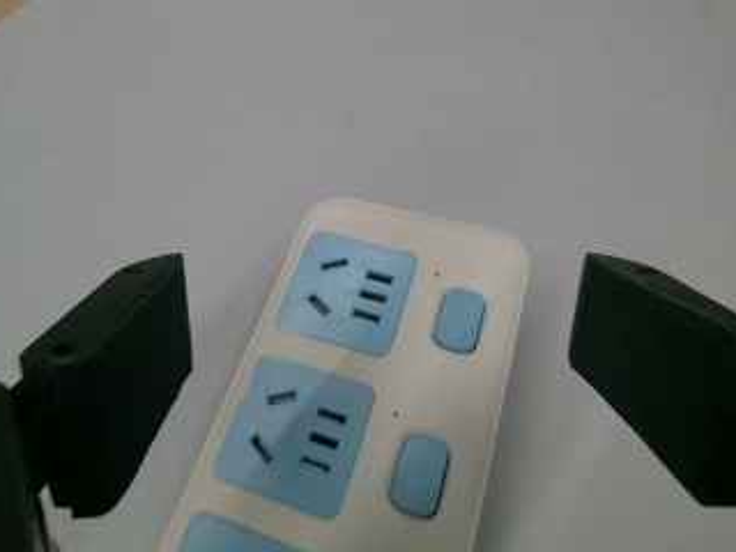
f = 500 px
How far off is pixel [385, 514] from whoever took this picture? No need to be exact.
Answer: about 12 cm
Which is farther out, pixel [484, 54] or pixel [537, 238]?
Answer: pixel [484, 54]
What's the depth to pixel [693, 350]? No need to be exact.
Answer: about 8 cm
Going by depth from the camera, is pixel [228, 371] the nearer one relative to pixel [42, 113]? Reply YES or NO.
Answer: YES
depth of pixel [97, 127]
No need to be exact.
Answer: about 22 cm
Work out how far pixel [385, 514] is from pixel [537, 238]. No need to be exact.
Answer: about 11 cm
